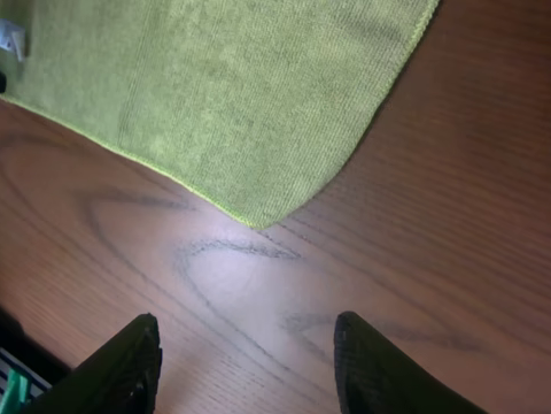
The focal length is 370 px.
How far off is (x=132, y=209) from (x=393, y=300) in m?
0.19

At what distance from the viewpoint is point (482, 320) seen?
217mm

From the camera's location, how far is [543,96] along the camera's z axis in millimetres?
190

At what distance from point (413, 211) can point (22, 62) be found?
314 mm

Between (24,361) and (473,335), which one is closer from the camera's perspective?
(473,335)

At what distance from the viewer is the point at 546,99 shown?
0.622 feet

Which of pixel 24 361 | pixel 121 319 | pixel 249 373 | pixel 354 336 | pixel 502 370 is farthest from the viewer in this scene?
pixel 24 361

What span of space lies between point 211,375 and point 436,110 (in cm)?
23.8

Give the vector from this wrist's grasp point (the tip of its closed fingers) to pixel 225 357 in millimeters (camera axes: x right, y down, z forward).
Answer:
(-29, 77, 181)

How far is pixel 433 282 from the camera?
22.1 centimetres

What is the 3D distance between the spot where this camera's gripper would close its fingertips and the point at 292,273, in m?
0.15

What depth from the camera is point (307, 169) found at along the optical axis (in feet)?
0.76

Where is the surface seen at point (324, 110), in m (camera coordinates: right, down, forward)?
(0.028, -0.056, 0.221)

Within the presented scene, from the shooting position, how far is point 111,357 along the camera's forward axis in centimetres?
6.7

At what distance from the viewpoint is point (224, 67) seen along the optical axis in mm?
234

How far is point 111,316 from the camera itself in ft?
1.00

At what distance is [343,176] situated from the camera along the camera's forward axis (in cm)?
22.5

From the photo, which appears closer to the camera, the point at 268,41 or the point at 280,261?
the point at 268,41

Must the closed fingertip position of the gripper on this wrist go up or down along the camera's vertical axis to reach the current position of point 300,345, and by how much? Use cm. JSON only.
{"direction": "down", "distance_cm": 5.9}

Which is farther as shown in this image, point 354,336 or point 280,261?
point 280,261

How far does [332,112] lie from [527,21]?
0.10m

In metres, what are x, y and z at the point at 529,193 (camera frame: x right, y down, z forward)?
(0.128, -0.007, 0.199)

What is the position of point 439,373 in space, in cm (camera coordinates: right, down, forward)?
(9.7, 9.9, 23.0)

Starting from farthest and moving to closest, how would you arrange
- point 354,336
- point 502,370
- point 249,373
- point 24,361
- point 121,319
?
point 24,361 > point 121,319 > point 249,373 > point 502,370 > point 354,336

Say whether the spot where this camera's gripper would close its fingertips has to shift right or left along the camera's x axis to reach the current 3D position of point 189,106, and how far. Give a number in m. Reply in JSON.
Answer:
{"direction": "left", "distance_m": 0.049}

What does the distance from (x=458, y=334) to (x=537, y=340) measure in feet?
0.12

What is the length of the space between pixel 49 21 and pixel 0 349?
0.30m
